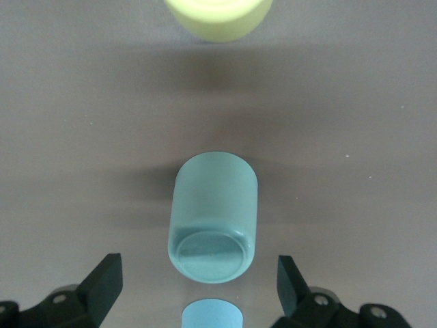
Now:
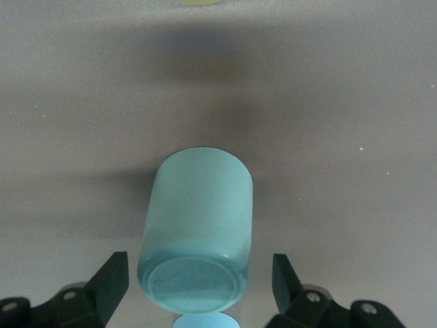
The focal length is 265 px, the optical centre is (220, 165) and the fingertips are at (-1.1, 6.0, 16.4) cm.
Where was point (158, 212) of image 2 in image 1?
[183, 200]
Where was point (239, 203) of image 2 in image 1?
[247, 195]
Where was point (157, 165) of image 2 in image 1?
[179, 166]
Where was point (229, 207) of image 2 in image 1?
[239, 197]
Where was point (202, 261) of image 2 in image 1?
[219, 235]
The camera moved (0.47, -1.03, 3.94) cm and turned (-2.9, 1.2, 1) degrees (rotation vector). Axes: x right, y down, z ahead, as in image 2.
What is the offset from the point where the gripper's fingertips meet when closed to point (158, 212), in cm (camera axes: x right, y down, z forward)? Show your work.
Same point in image 1: (183, 200)
Lens distortion: small
With the camera's turn undone = (183, 200) rotated by (2.9, -1.2, -1) degrees = (178, 187)
Parallax in y = 187 − 212 = -25 px
Pixels from centre = 187 − 165 = 22 px
Depth = (focal length × move down − pixels from centre × move ahead) / parallax = (265 × (-1.03) − 22 × 3.94) / (-25) = (-272.95 − 86.68) / (-25) = -359.63 / (-25) = 14.4 cm
Right of the camera = (x − centre x) × depth / focal length = (158 − 220) × 14.4 / 265 = -3.4 cm
Down from the camera = (y − centre y) × depth / focal length = (212 − 165) × 14.4 / 265 = 2.6 cm
Offset = (right, down, depth) − fingertips = (-3.4, 2.6, 14.4) − (-1.1, 6.0, 16.4) = (-2.3, -3.4, -2.0) cm
Between the fingers? no
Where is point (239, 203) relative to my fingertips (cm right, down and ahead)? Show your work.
Same point in image 1: (247, 195)
Lens distortion: small
With the camera's turn undone = (247, 195) rotated by (2.9, -1.2, -1) degrees = (242, 181)
Parallax in y = 181 − 203 = -22 px
Pixels from centre = 181 − 165 = 16 px
Depth = (focal length × move down − pixels from centre × move ahead) / parallax = (265 × (-1.03) − 16 × 3.94) / (-22) = (-272.95 − 63.04) / (-22) = -335.99 / (-22) = 15.3 cm
Right of the camera = (x − centre x) × depth / focal length = (239 − 220) × 15.3 / 265 = 1.1 cm
Down from the camera = (y − centre y) × depth / focal length = (203 − 165) × 15.3 / 265 = 2.2 cm
Offset = (right, down, depth) − fingertips = (1.1, 2.2, 15.3) − (-1.1, 6.0, 16.4) = (2.2, -3.8, -1.1) cm
Between the fingers? no
